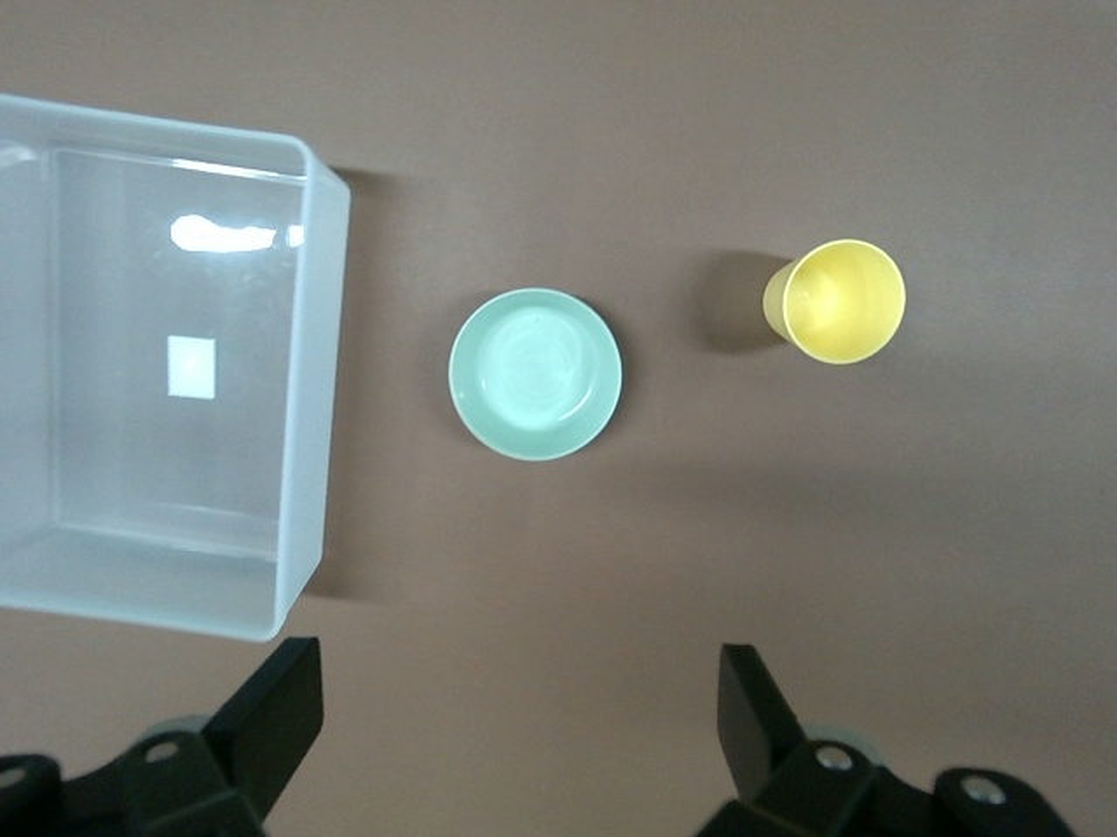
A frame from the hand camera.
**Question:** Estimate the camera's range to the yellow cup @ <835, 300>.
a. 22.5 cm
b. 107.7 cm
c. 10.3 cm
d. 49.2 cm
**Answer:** d.

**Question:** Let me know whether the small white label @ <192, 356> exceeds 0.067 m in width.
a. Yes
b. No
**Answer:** b.

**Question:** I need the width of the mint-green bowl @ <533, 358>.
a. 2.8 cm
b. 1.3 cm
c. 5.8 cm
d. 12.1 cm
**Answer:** d.

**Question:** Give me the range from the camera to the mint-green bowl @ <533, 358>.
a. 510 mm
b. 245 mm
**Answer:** a.

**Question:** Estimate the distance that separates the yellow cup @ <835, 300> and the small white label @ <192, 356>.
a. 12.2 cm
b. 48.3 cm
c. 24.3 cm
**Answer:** b.

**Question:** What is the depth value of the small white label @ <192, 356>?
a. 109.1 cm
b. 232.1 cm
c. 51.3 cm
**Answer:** c.

